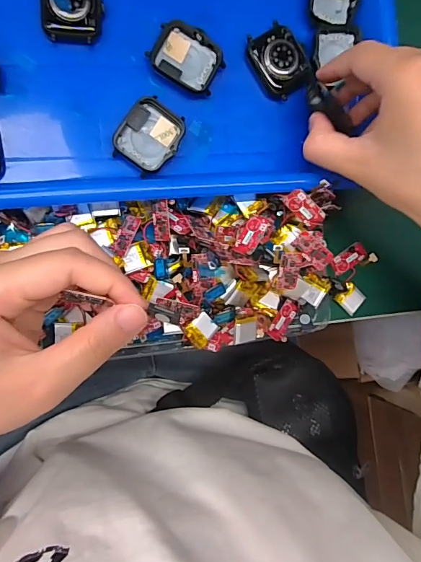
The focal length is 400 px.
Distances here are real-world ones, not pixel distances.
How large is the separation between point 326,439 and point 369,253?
198mm

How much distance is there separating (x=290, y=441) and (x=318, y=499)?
0.426ft

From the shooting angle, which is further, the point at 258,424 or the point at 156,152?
the point at 258,424

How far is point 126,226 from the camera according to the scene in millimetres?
267

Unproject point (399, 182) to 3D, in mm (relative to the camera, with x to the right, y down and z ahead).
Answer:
(105, -54, 229)

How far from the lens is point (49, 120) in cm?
25.7

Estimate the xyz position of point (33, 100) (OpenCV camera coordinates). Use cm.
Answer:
(-11.3, -11.5, 25.4)

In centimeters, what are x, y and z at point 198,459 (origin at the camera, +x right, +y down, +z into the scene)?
(-0.9, 13.4, 30.2)

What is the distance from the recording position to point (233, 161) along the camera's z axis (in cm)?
28.3

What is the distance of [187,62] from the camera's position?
27.3 centimetres

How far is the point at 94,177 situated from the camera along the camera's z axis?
0.849 ft

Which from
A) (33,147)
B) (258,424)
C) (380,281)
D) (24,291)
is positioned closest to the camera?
(24,291)

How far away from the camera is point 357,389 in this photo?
804 mm

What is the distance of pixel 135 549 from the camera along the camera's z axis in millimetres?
218

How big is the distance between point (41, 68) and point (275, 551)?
12.52 inches

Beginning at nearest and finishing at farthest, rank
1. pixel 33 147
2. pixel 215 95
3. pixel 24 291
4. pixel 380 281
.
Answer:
pixel 24 291, pixel 33 147, pixel 215 95, pixel 380 281

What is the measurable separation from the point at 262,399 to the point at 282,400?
21mm

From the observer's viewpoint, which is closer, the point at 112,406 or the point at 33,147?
the point at 33,147

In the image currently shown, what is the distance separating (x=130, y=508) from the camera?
9.55 inches

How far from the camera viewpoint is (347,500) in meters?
0.27

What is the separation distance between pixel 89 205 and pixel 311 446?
0.31m

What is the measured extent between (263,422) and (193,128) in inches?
11.27

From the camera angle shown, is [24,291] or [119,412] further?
[119,412]
